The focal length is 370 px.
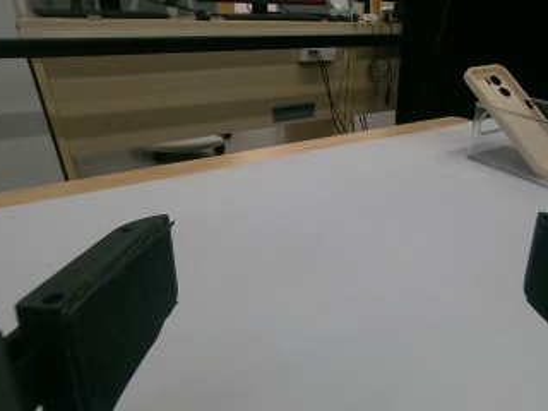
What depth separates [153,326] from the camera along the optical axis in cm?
8.4

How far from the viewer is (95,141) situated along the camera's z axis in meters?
1.373

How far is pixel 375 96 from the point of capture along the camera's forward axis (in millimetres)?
1776

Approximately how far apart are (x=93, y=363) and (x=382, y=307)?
8.11 inches

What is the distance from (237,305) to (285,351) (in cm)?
5.0

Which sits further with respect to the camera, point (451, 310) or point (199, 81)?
point (199, 81)

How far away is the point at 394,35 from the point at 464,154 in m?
1.058

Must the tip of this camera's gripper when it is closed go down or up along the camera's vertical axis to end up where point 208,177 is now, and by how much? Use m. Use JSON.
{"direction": "up", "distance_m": 0.040}

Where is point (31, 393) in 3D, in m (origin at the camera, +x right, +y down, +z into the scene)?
(-0.036, 0.028, 0.059)

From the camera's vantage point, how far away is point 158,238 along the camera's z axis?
0.086 meters

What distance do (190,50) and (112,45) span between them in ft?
0.651

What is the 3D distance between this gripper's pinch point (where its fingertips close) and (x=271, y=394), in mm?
119

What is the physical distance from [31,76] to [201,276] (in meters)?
1.217

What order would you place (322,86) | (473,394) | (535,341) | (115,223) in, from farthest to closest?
(322,86) → (115,223) → (535,341) → (473,394)

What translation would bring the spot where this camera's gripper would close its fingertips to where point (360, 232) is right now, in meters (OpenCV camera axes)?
(0.055, 0.016, 0.210)

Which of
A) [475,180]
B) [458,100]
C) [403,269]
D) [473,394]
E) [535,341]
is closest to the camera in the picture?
[473,394]

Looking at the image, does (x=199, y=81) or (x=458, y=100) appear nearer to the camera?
(x=458, y=100)

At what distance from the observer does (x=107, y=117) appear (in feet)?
4.437

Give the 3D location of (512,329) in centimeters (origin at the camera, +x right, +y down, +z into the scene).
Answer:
(14.8, 7.7, 21.6)

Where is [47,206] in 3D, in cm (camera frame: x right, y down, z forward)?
(-21.6, 0.1, 37.7)

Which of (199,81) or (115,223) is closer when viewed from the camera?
(115,223)

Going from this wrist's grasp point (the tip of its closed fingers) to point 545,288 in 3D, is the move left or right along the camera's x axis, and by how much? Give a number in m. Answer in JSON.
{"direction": "right", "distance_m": 0.044}

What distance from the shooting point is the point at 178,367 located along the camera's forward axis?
0.676ft

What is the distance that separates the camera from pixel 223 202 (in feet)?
1.240

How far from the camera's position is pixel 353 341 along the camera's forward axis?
0.706 ft

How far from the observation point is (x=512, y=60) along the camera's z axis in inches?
41.47

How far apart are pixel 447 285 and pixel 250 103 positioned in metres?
1.401
